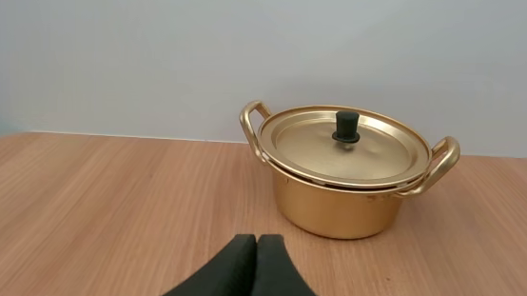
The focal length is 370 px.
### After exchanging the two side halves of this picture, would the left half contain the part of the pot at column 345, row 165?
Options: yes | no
yes

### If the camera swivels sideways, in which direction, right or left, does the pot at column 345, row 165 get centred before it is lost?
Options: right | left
right

